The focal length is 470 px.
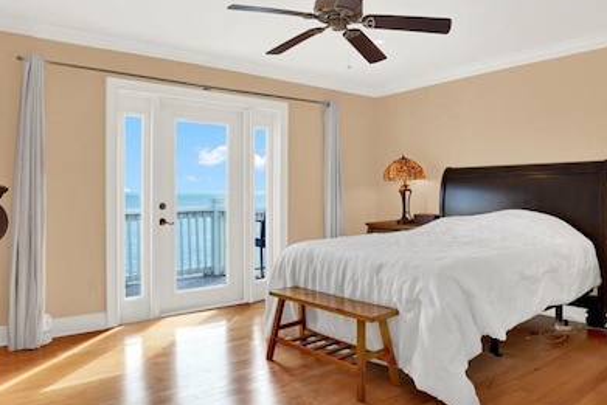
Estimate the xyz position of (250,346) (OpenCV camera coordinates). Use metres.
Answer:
(-0.40, 1.11, 3.66)

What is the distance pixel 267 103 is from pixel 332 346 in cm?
281

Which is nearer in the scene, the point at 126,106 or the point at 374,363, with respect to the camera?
the point at 374,363

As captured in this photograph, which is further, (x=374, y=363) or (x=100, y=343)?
(x=100, y=343)

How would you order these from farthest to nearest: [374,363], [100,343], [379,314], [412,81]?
[412,81]
[100,343]
[374,363]
[379,314]

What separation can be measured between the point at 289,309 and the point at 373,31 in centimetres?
248

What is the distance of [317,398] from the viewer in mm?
2717

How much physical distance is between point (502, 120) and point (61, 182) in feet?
13.6

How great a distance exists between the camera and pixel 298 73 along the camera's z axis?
528 cm

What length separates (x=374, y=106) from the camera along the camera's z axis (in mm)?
6111

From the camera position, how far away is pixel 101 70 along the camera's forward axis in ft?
13.8

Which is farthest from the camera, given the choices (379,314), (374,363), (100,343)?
(100,343)

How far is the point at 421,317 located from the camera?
2.61 metres

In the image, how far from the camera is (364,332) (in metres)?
2.74

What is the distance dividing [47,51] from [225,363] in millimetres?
2907

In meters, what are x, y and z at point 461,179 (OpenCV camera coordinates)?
(1.71, -0.25, 4.91)

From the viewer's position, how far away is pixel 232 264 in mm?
5057

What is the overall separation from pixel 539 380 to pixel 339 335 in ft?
4.33

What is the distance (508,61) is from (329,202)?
245 cm

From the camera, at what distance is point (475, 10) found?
11.2ft

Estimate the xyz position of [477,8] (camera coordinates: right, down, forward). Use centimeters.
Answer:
(130, -145, 339)

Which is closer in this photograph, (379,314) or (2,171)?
(379,314)

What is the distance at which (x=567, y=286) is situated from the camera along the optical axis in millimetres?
3395
